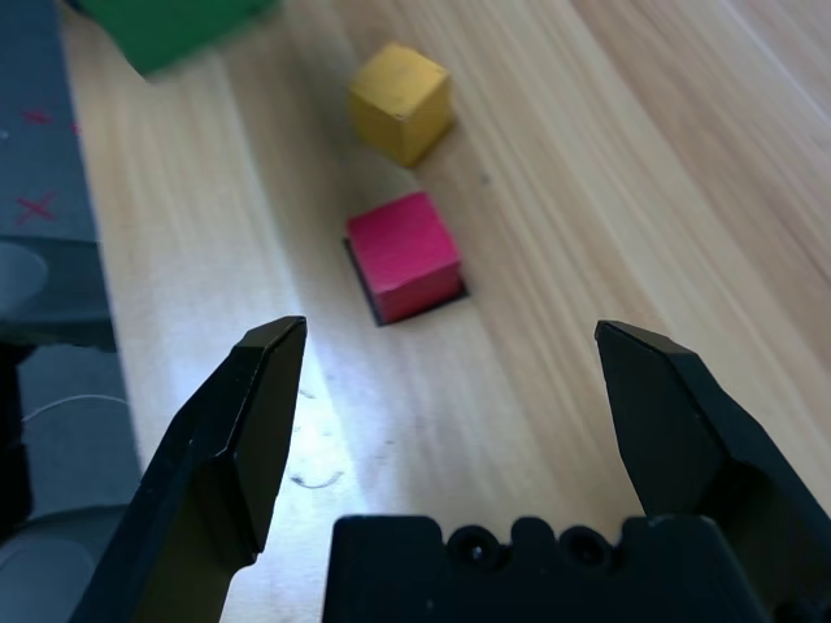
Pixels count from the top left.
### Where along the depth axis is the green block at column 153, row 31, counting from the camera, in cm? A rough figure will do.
12 cm

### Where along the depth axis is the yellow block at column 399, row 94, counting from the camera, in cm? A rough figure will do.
26 cm

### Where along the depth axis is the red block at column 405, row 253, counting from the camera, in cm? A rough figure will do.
23 cm

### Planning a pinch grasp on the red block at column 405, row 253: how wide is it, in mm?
43 mm

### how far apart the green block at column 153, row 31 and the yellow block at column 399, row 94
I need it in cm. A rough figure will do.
15 cm

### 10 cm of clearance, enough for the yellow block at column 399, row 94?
yes

